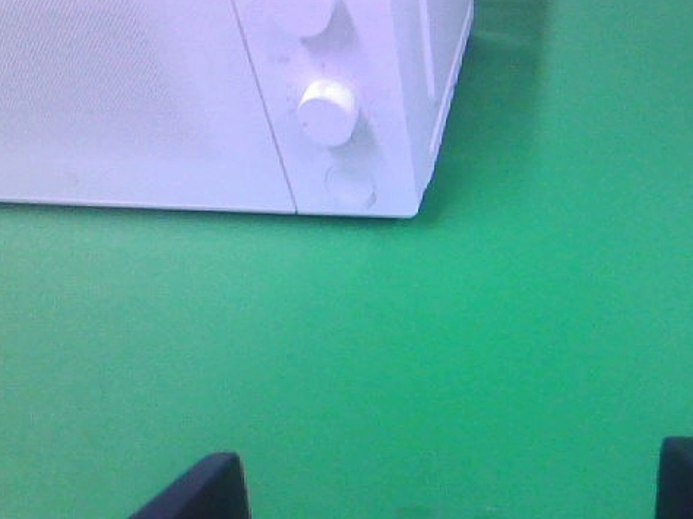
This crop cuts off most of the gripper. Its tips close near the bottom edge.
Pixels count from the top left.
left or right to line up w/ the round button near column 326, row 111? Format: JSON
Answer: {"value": "left"}
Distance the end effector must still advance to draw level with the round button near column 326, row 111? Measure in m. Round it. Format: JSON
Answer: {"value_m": 0.35}
